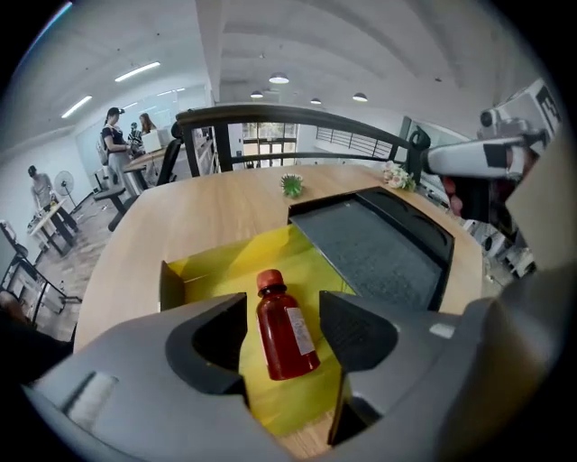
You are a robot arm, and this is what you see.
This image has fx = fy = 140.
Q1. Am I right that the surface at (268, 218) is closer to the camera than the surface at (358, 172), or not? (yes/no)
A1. yes

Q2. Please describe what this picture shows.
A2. A gripper's wide-angle camera views a reddish-brown bottle in a yellow-lined box beside a black tray on a wooden table, with people and other furniture in the room behind.

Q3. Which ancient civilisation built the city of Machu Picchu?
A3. Machu Picchu was built by the Inca civilisation.

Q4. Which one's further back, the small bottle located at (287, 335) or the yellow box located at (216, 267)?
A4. the yellow box

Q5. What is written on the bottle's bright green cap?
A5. The bottle's cap is not green; it is reddish-orange.

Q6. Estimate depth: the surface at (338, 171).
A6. roughly 23.5 inches

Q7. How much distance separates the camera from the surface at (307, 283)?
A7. roughly 7.2 inches

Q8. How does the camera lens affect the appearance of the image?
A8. The image has strong fisheye distortion, with curved lines and dark corners.

